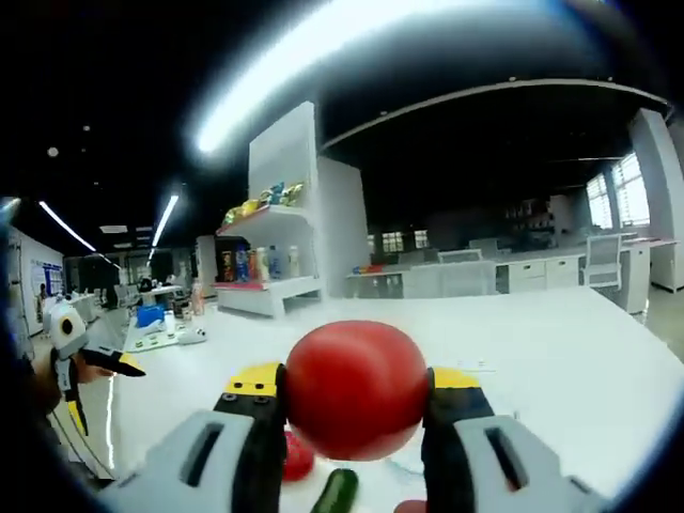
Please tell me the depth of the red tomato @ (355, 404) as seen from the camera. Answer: 0.07m, roughly.
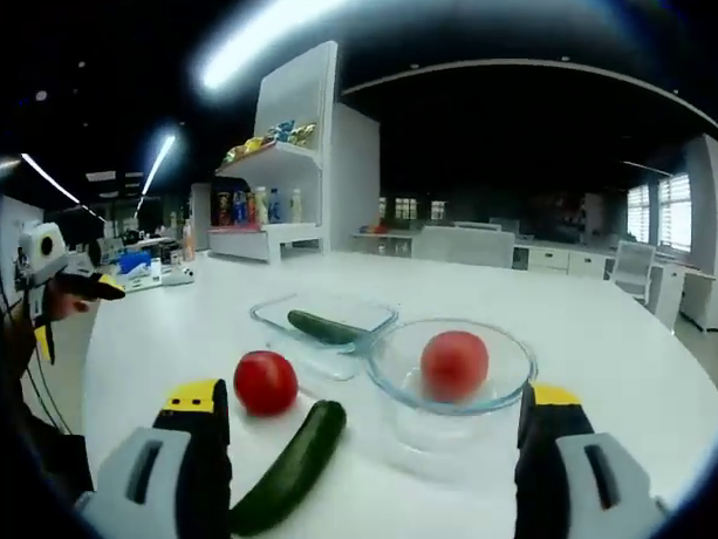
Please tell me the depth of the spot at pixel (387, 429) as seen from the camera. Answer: 0.20m, roughly.
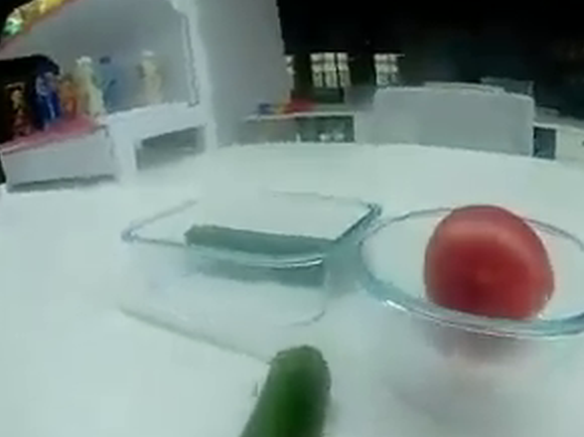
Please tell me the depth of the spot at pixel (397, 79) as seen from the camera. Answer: 3.65m, roughly.
